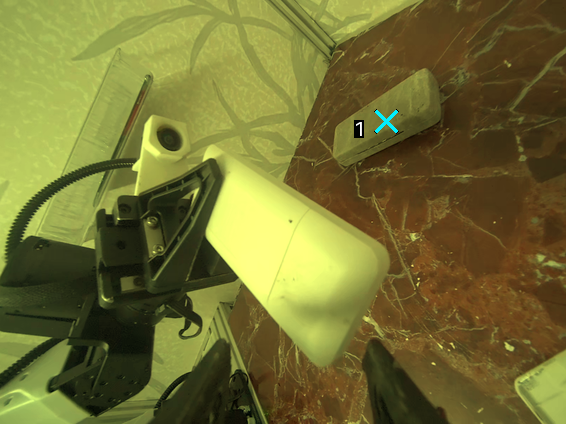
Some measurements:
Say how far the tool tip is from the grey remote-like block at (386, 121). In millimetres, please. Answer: 321 millimetres
